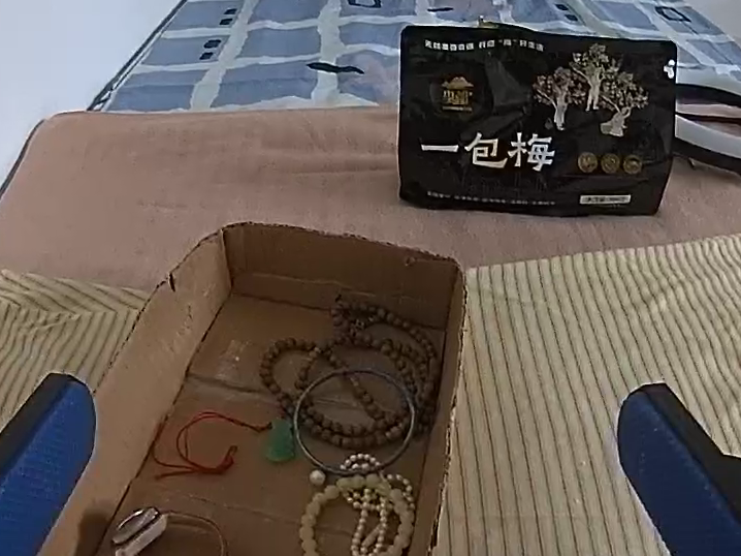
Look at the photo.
Query: Wider than 9 centimetres? I mean the black bag.
Result: yes
Query: how far away is the black bag @ [511, 118] from the box @ [253, 285]
Result: About 24.6 centimetres apart.
Query: I need to know which of the black bag and the box @ [253, 285] is farther from the camera.
Result: The black bag is deeper.
